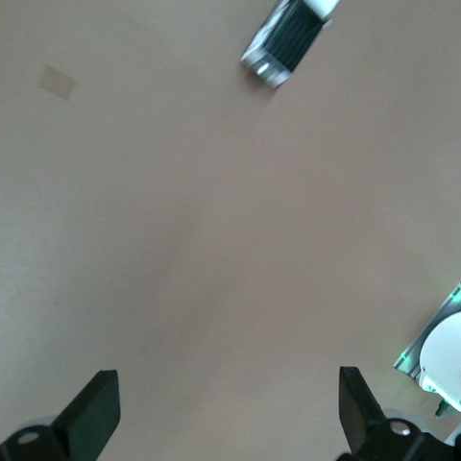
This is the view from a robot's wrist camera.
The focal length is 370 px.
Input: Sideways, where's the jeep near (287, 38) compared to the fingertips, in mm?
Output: right: 44 mm
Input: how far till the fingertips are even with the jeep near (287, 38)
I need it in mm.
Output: 241 mm
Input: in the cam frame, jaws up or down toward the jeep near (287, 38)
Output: up
